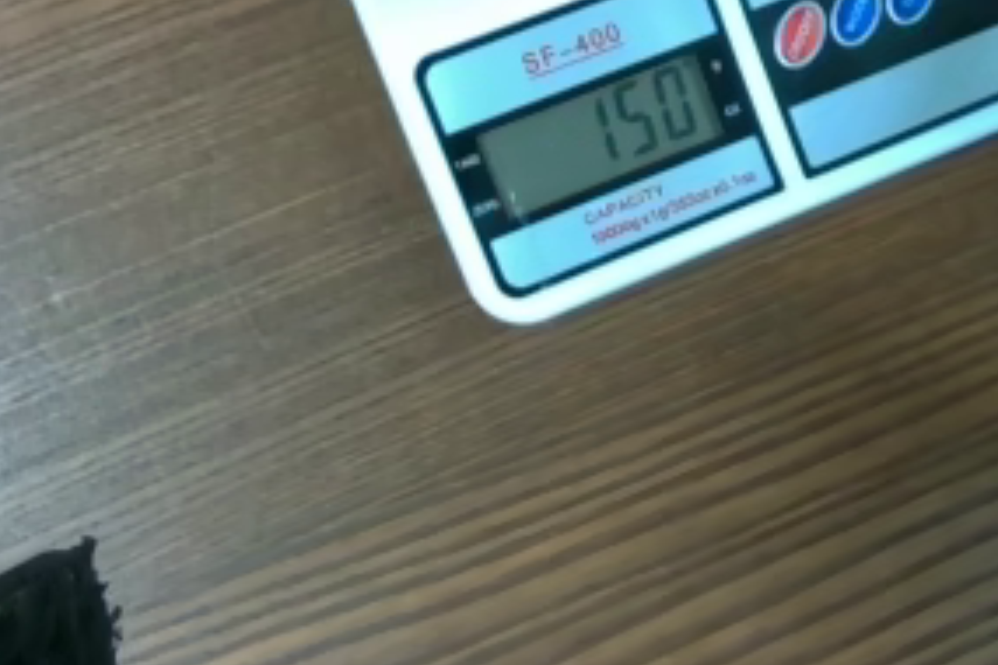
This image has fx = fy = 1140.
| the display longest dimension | 5.1 cm |
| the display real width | 2.0 cm |
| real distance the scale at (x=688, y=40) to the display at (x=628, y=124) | 2.3 cm |
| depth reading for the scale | 25.3 cm |
